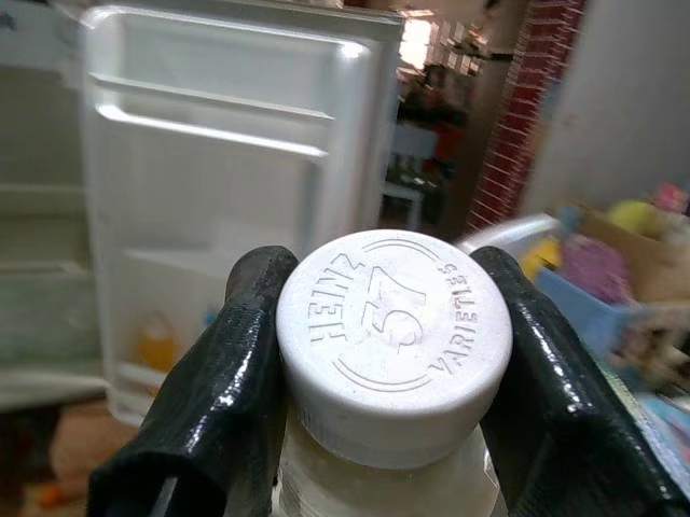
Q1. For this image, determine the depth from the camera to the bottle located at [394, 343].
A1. 6.6 cm

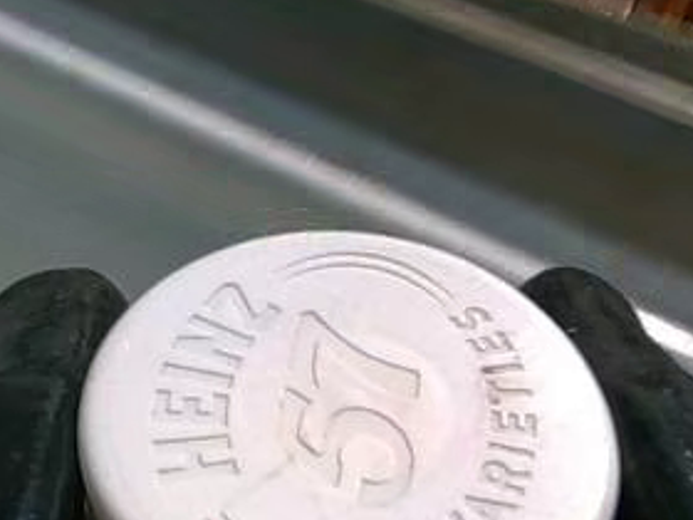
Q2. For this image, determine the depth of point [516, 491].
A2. 6.7 cm

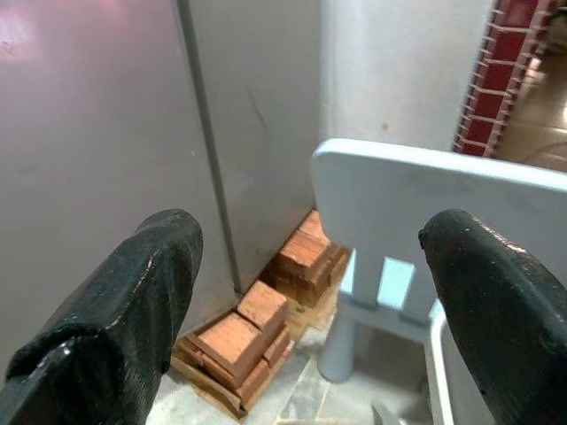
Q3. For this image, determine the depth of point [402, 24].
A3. 63.7 cm

